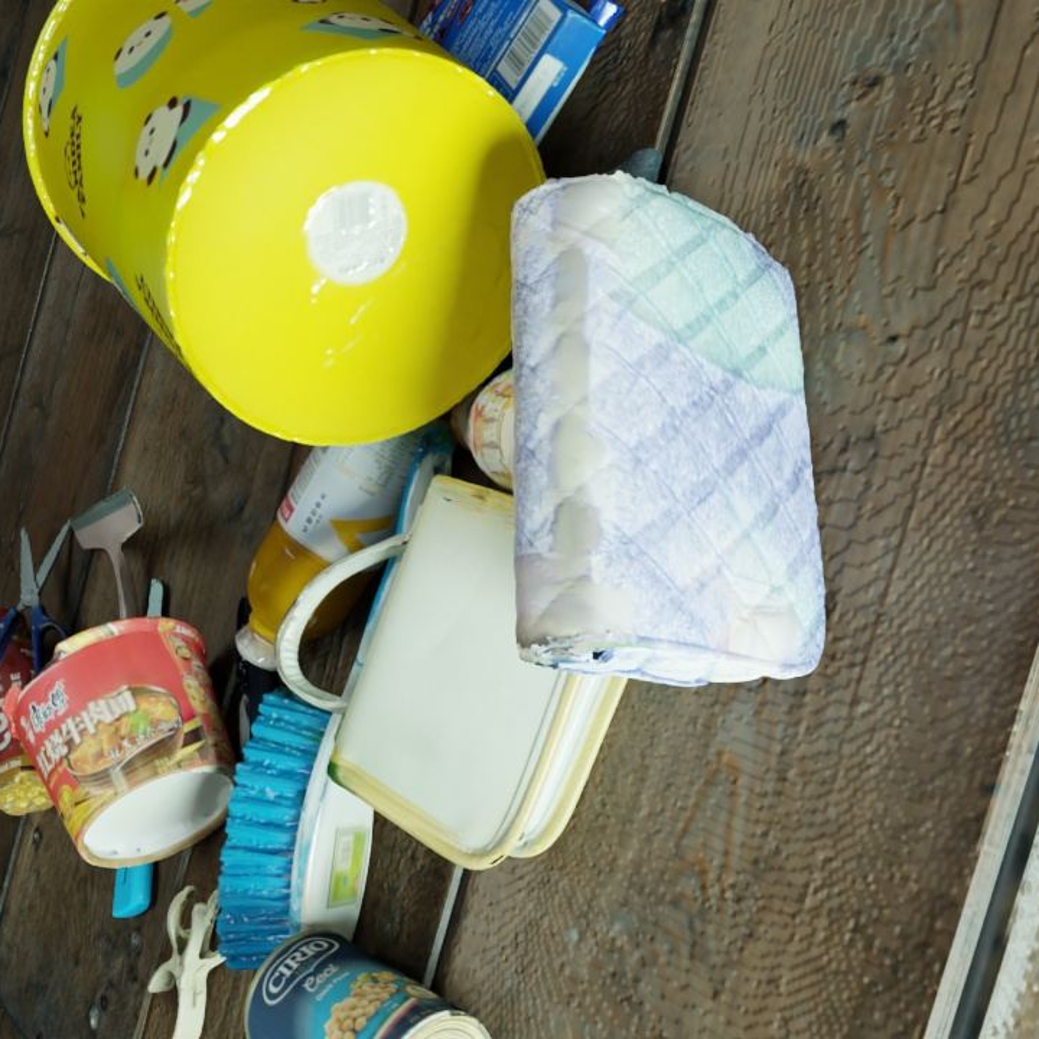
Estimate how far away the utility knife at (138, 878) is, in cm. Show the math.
Edge pixels: (151, 580), (136, 915)
True size across the view ≈ 23.6 cm
Apparent size = sqrt((151 - 136)^2 + (915 - 580)^2) = 335 px
Focal length ≈ 1320 px
Depth = focal length * true size / apparent size = 1320 * 23.6 / 335 = 93.0 cm
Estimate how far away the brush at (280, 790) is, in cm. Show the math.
Edge pixels: (433, 425), (331, 931)
True size across the view ≈ 28.1 cm
Apparent size = sqrt((433 - 331)^2 + (931 - 425)^2) = 516 px
Depth = focal length * true size / apparent size = 1320 * 28.1 / 516 = 71.9 cm
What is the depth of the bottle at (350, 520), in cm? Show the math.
Edge pixels: (408, 431), (271, 670)
True size across the view ≈ 15.6 cm
Apparent size = sqrt((408 - 271)^2 + (670 - 431)^2) = 275 px
Depth = focal length * true size / apparent size = 1320 * 15.6 / 275 = 74.9 cm
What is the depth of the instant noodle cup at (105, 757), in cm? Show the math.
Edge pixels: (84, 630), (162, 860)
True size across the view ≈ 15.3 cm
Apparent size = sqrt((162 - 84)^2 + (860 - 630)^2) = 243 px
Depth = focal length * true size / apparent size = 1320 * 15.3 / 243 = 83.1 cm
